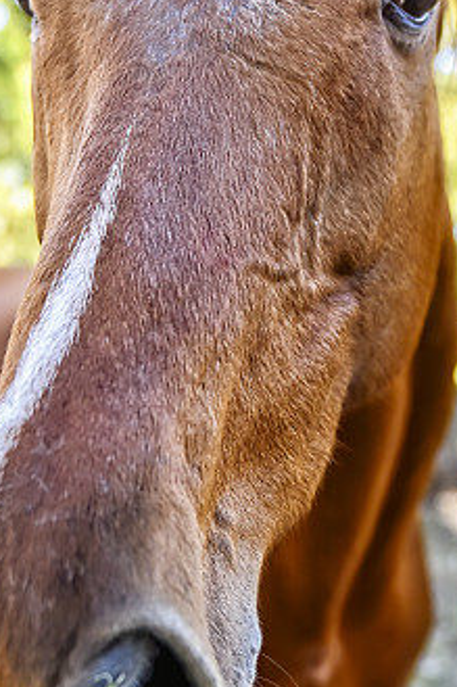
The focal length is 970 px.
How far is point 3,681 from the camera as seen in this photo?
862mm

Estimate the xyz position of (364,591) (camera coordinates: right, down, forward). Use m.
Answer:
(0.31, 0.58, 2.23)

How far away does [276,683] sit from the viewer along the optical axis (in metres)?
1.77

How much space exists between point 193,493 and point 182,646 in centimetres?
20

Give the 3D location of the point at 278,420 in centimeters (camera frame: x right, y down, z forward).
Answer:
(7, 10, 129)

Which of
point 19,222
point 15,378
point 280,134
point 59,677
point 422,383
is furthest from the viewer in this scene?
point 19,222

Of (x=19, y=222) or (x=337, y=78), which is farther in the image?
(x=19, y=222)

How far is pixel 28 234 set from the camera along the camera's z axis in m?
21.7

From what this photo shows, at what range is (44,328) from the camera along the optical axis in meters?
1.07

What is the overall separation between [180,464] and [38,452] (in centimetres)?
15

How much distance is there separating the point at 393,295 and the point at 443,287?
1.83 ft

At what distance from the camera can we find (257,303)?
1238 millimetres

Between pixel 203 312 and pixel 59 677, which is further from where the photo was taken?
pixel 203 312

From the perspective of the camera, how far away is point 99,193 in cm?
116

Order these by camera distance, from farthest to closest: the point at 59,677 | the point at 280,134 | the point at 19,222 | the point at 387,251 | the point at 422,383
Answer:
the point at 19,222 > the point at 422,383 > the point at 387,251 > the point at 280,134 > the point at 59,677

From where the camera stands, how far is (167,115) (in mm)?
1210

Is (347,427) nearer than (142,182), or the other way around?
(142,182)

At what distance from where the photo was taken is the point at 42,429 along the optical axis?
98 cm

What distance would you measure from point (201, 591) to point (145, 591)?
0.33 ft

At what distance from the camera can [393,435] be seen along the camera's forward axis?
1922mm

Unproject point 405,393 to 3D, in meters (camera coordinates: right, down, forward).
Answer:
(0.37, 0.11, 2.02)

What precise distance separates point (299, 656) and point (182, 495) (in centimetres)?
106

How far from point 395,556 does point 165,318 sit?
136 cm
